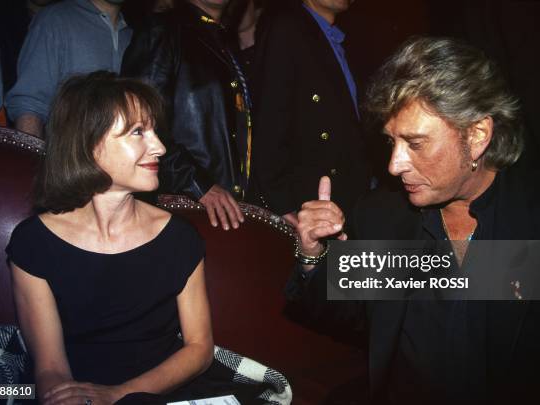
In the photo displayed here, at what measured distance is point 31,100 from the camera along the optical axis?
2254 millimetres

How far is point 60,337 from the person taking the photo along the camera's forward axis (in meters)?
1.70

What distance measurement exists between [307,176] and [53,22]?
1315 millimetres

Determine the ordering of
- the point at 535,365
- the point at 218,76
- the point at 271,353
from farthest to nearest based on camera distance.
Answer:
the point at 218,76 > the point at 271,353 > the point at 535,365

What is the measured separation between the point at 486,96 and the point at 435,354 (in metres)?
0.87

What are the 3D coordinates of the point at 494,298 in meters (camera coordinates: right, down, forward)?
(0.71, 0.30, 1.68)

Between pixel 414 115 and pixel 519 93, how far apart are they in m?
1.04

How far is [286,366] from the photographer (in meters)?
2.10

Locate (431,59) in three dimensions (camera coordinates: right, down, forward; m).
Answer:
(0.51, -0.45, 1.68)

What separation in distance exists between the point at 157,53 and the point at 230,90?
1.25 ft

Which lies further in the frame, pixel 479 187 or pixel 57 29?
pixel 57 29

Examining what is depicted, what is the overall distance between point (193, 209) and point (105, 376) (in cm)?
68

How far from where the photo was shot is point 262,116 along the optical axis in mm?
2401

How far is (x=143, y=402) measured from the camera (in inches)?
51.9

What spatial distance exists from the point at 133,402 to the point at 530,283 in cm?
123

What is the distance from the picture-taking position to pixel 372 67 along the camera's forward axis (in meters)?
3.39

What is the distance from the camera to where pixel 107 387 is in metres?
1.57

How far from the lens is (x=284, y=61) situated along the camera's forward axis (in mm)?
2394

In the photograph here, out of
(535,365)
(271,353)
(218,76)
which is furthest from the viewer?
(218,76)

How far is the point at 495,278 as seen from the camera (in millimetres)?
1698

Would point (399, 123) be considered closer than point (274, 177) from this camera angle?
Yes

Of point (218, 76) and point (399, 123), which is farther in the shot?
point (218, 76)

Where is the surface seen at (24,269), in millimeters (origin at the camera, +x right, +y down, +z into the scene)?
(-783, 214, 1705)
